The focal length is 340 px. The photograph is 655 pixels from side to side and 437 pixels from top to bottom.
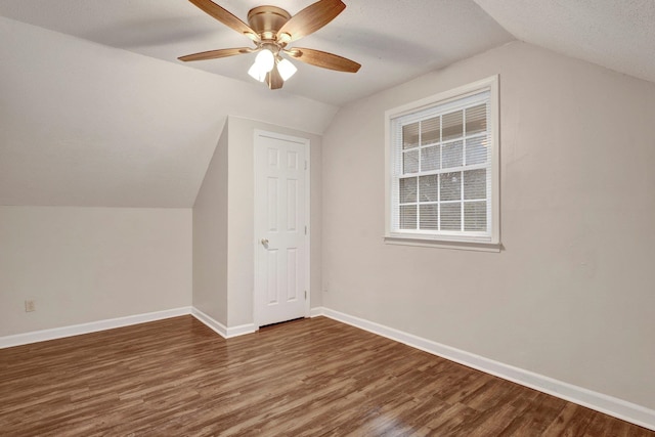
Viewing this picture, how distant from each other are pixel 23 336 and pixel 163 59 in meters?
3.06

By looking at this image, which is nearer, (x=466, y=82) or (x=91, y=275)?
(x=466, y=82)

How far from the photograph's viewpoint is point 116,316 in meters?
3.88

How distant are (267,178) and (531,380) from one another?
3026mm

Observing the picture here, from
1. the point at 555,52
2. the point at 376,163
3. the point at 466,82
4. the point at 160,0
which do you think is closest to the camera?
the point at 160,0

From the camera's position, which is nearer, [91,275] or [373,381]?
[373,381]

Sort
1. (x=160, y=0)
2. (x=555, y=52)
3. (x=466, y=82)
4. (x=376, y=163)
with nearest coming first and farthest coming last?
(x=160, y=0) → (x=555, y=52) → (x=466, y=82) → (x=376, y=163)

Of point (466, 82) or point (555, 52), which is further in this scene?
point (466, 82)

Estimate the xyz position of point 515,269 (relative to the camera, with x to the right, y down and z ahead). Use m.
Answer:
(1.43, 0.39, 2.55)

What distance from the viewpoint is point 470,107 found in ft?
9.42

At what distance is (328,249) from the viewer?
166 inches

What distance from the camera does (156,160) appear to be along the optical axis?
3.60 m

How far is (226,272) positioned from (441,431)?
95.5 inches

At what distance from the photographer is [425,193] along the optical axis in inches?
126

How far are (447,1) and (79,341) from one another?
4388 mm

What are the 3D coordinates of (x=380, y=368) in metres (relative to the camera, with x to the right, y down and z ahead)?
(0.43, 1.24, 2.76)

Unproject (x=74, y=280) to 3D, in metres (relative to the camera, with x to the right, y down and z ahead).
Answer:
(-2.76, 0.68, 3.66)

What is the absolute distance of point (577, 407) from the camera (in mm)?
2191

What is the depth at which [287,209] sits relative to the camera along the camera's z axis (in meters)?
3.97

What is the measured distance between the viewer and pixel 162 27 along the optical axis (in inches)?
89.7

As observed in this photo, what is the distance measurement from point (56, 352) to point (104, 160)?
74.1 inches

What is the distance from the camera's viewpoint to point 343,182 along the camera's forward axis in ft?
13.1

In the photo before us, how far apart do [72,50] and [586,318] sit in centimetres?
409
